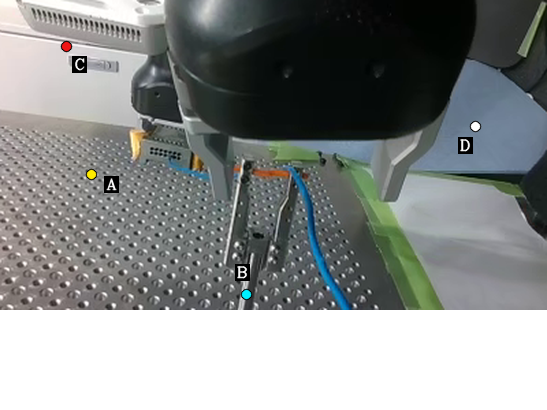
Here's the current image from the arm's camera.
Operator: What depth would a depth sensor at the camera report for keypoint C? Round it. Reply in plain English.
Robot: The camera is separated from keypoint C by 1.03m.
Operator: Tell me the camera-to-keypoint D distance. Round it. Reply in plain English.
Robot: From the lens, keypoint D is about 0.86m away.
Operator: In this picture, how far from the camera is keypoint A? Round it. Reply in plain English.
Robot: Looking through the camera, keypoint A is about 0.50m away.
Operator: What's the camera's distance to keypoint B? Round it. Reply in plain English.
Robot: From where the picture was taken, keypoint B is about 0.23m away.
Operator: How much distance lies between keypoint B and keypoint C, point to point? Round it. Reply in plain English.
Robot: From keypoint B to keypoint C it is 0.99m.
